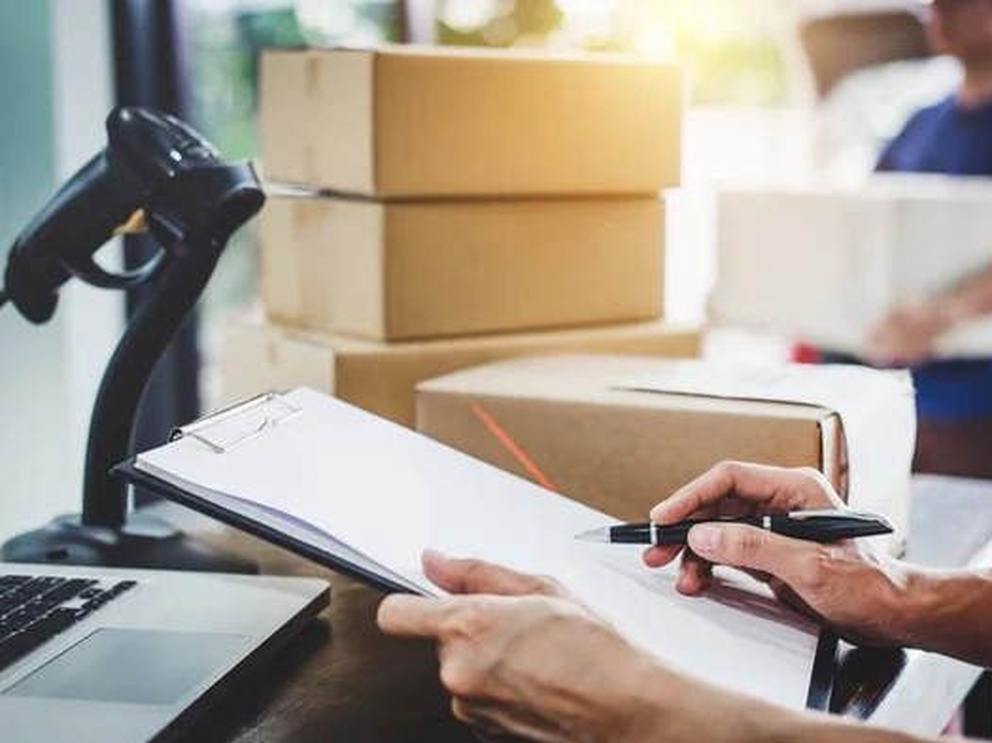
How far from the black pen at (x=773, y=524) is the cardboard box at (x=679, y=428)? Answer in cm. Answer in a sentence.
The cardboard box at (x=679, y=428) and the black pen at (x=773, y=524) are 11.6 centimeters apart.
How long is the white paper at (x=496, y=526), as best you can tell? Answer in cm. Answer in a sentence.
Measured along its longest side, the white paper at (x=496, y=526) is about 29.4 centimeters.
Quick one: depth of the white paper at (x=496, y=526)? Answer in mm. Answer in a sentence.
The white paper at (x=496, y=526) has a depth from the camera of 866 millimeters.
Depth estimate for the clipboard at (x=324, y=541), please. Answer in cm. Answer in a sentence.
The distance from the camera to the clipboard at (x=324, y=541) is 80.1 centimeters.
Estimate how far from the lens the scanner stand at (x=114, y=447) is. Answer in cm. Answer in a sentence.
The distance between the lens and the scanner stand at (x=114, y=447) is 98.4 centimeters.
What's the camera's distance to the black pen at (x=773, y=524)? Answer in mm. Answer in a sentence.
Seen from the camera, the black pen at (x=773, y=524) lies at a depth of 859 millimeters.
